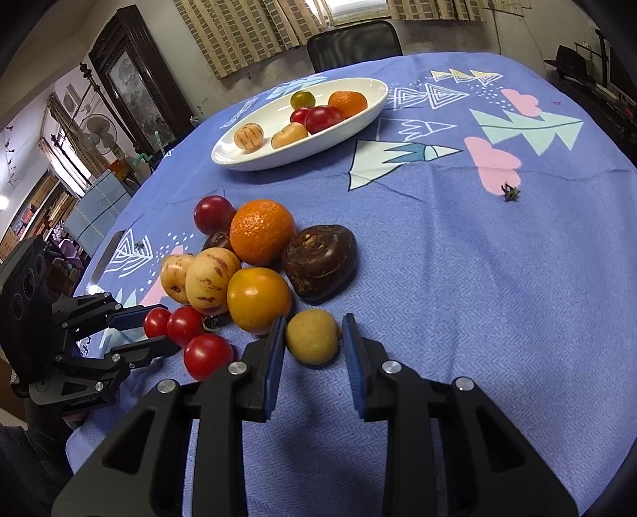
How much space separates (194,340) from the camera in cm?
13.0

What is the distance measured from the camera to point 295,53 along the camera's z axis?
100.8 cm

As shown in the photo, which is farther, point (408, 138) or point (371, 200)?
point (408, 138)

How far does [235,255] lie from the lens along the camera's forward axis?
0.521 ft

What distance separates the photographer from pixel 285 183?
234mm

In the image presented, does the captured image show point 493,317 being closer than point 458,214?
Yes

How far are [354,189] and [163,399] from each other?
0.617 ft

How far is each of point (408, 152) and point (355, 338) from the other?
0.177 meters

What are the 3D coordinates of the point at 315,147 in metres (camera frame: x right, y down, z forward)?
(0.000, -0.108, 0.219)

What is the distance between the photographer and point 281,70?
111.0 cm

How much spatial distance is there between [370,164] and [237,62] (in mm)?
1376

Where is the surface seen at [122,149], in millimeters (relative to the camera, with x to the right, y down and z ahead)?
(-1768, -1010, 1539)

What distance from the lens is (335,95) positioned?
237 mm

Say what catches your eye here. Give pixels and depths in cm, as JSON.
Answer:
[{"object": "tiny green stem scrap", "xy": [511, 193], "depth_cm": 13.0}, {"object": "blue-violet cloth", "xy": [477, 279], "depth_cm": 11.2}]

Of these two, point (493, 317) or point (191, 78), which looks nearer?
point (493, 317)

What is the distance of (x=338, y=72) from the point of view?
461 millimetres

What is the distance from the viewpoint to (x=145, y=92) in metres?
1.069

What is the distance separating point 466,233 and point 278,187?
176mm
